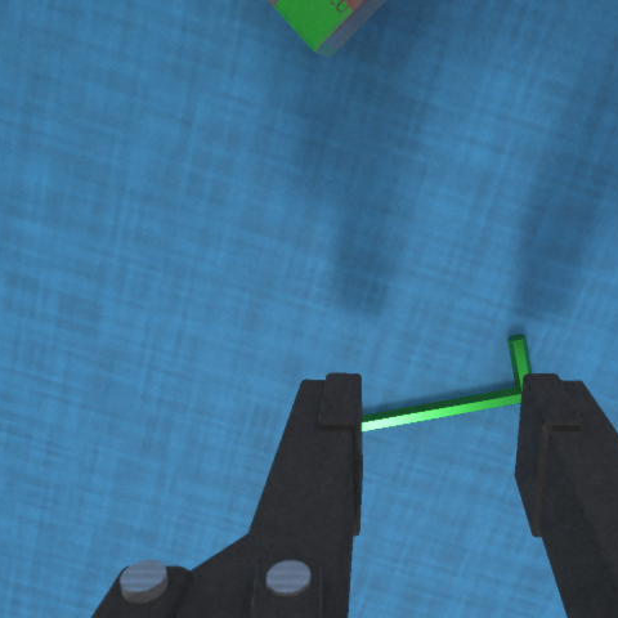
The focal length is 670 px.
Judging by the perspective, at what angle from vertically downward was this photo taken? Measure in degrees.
20
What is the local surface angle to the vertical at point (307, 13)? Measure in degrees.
90
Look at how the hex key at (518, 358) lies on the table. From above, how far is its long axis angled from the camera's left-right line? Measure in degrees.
15
